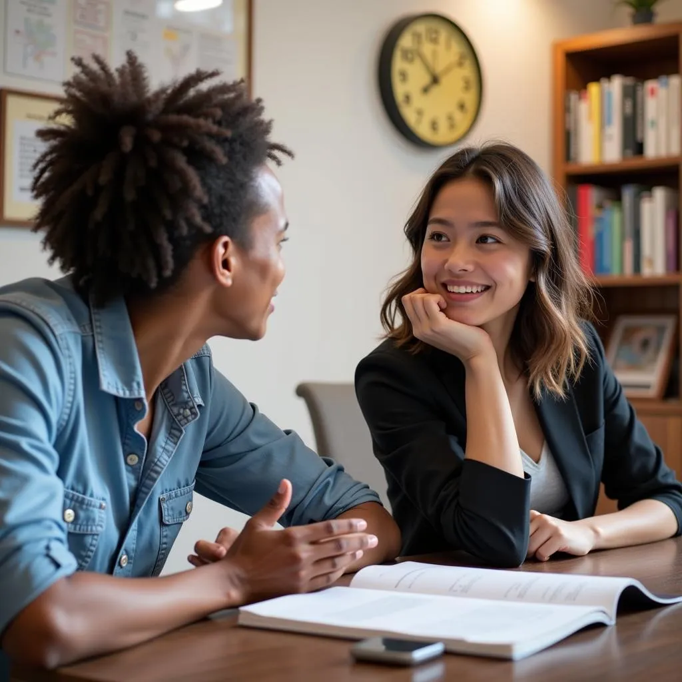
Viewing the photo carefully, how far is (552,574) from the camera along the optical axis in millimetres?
1282

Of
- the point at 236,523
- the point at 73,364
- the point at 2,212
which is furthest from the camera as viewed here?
the point at 236,523

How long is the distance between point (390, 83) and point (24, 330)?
248 centimetres

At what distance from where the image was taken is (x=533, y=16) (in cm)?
404

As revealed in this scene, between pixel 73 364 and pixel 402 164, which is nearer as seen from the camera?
pixel 73 364

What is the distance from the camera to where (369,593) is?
1196 millimetres

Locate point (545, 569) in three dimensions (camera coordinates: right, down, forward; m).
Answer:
(0.29, 0.32, 1.47)

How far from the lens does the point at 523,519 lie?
1514 mm

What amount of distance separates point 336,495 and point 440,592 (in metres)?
0.36

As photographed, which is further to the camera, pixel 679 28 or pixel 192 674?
pixel 679 28

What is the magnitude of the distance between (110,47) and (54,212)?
162cm

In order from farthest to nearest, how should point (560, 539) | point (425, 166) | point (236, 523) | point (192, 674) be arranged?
point (425, 166) → point (236, 523) → point (560, 539) → point (192, 674)

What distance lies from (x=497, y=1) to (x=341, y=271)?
1.33 meters

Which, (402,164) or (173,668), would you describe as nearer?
(173,668)

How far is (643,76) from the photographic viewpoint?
4141 millimetres

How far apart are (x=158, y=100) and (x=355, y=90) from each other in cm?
222

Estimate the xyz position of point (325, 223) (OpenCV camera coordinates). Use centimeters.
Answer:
(-5, -37, 327)

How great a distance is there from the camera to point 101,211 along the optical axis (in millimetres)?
1174

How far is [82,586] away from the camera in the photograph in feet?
3.28

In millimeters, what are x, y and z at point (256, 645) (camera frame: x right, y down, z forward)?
(-82, 293, 1001)

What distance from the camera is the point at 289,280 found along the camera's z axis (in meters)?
3.16

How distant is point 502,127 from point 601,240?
1.87ft

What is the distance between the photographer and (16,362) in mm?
1104
